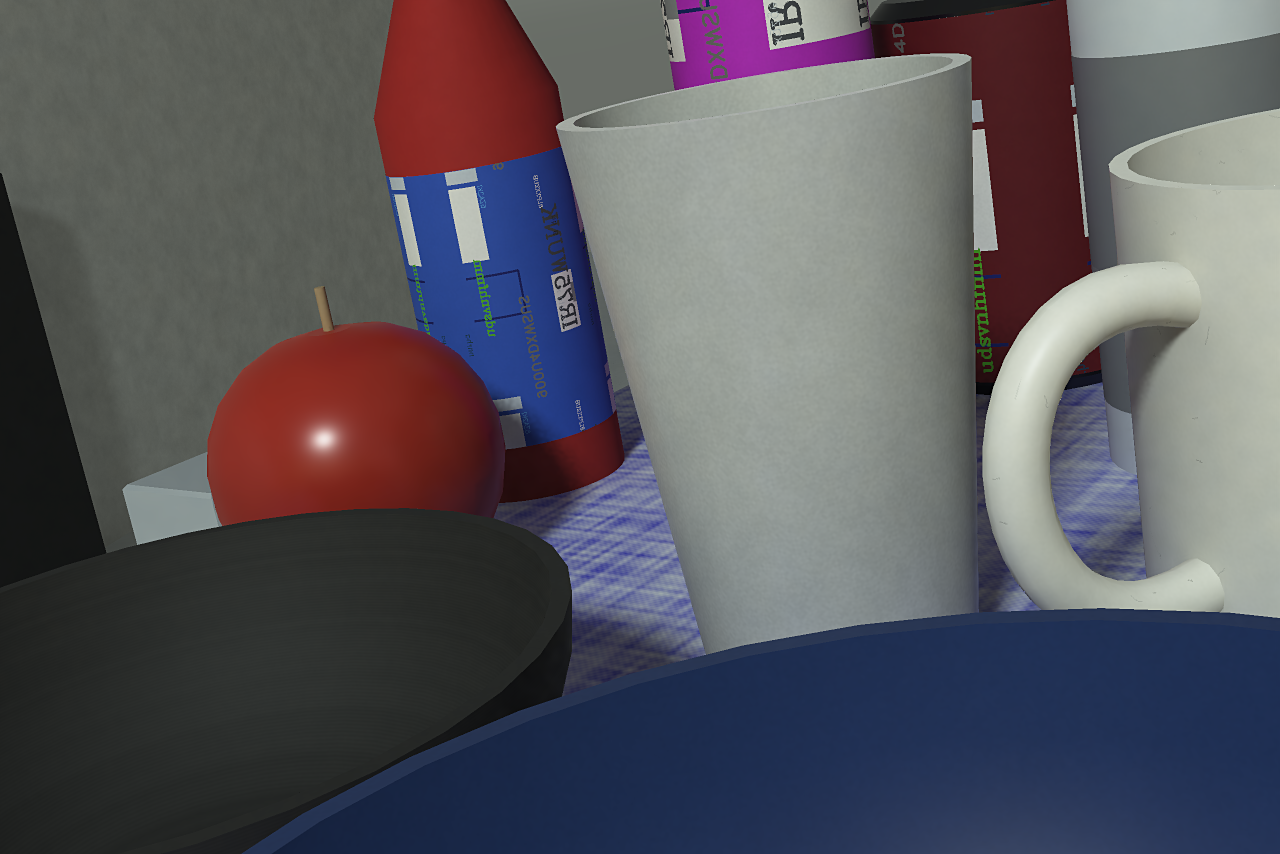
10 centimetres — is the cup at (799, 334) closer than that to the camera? no
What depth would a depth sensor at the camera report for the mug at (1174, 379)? 25.6 centimetres
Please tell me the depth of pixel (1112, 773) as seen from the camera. 17.1 centimetres
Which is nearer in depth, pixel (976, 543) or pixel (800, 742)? pixel (800, 742)
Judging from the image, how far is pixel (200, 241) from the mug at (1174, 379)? 398.8 centimetres
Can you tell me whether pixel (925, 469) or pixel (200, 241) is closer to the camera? pixel (925, 469)
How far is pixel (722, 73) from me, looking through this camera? 40.9 centimetres
